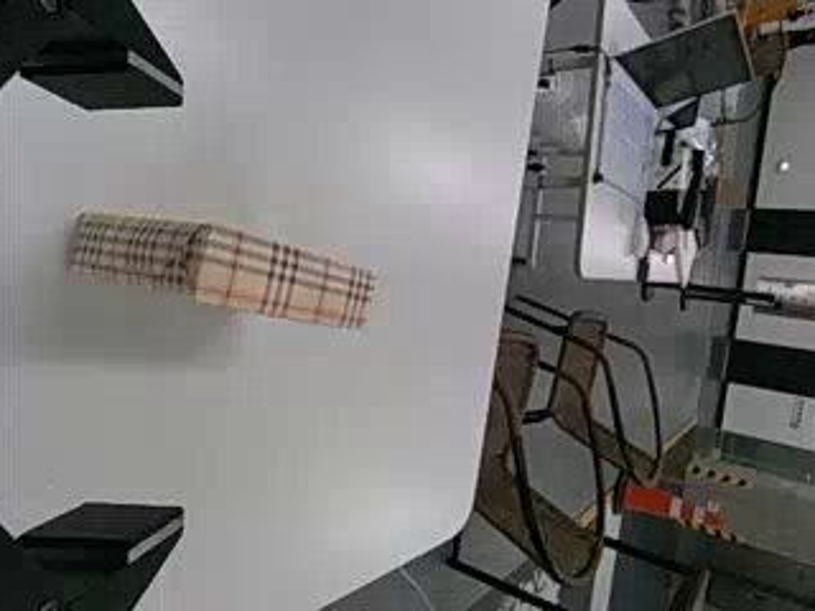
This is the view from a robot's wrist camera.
<question>How far does the plaid box near (283, 281) lie from the point of view of this shot? No need to be exact.</question>
<answer>0.24 m</answer>
<question>What is the length of the plaid box near (283, 281) at its widest or tallest, whichever is longer? No need to be exact.</question>
<answer>0.15 m</answer>
<question>How broad is the plaid box near (283, 281)? No need to be exact.</question>
<answer>0.03 m</answer>
